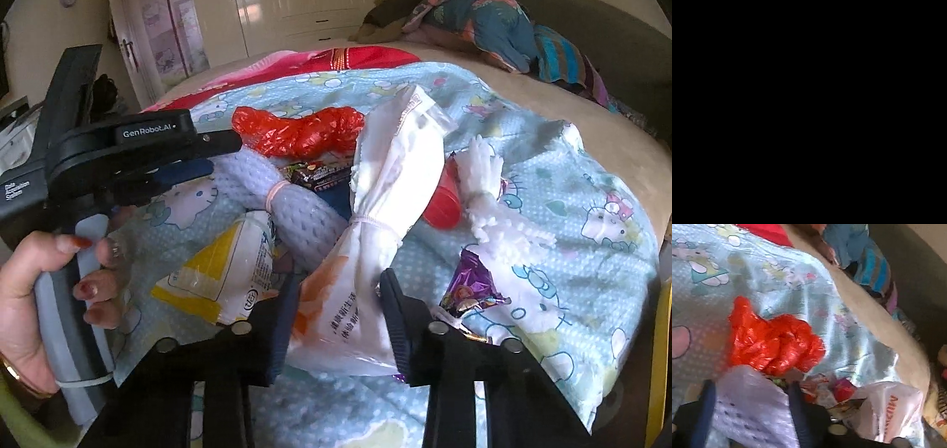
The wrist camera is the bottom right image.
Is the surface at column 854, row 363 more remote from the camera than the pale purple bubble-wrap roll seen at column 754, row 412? yep
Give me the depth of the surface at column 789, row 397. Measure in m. 0.113 metres
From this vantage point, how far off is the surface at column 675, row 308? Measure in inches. 7.2 inches
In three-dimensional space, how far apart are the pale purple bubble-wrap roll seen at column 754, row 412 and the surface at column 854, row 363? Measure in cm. 28.6 centimetres
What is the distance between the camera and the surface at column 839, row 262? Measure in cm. 106.5 centimetres
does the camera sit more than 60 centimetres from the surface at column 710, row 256 nope
